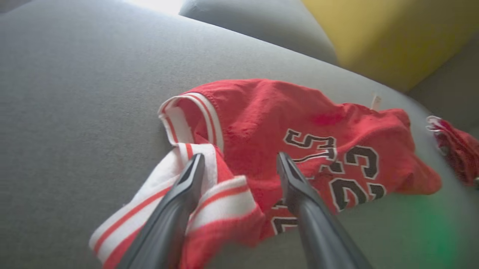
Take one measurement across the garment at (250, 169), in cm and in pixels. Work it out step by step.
Physical size ≈ 15.9 cm
Edges: (222, 80), (272, 235)
Size in pixels = sqrt((272 - 222)^2 + (235 - 80)^2) = 163 px
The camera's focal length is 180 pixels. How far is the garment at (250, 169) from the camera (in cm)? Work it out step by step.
Distance from the camera = focal length * physical size / size in pixels = 180 * 15.9 / 163 = 17.6 cm
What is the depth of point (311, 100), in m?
0.227
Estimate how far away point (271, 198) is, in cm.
16.3
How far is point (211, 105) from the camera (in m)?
0.169
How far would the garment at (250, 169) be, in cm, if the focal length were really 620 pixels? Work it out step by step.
Distance from the camera = focal length * physical size / size in pixels = 620 * 15.9 / 163 = 60.5 cm
